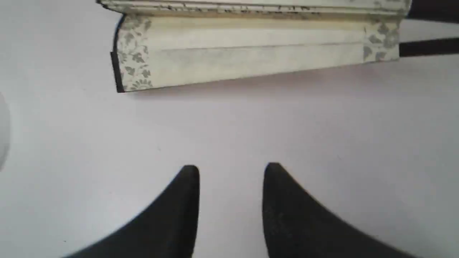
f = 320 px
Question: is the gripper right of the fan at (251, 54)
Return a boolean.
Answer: False

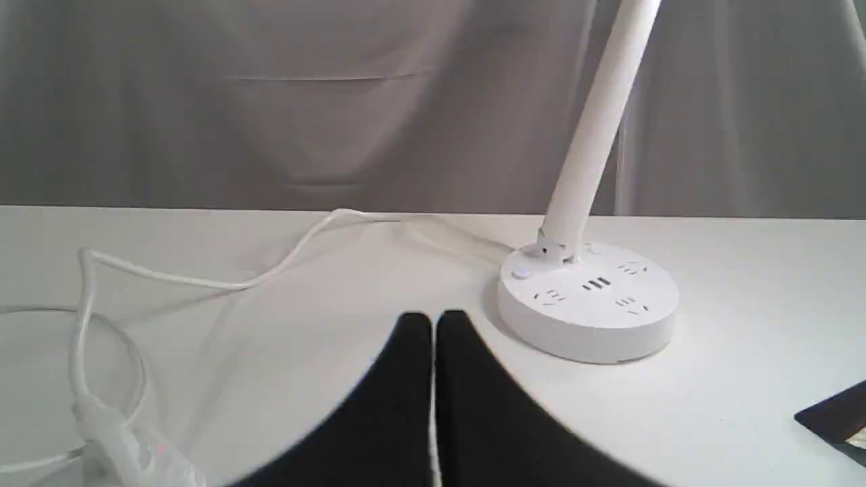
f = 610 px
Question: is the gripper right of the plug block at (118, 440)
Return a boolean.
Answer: True

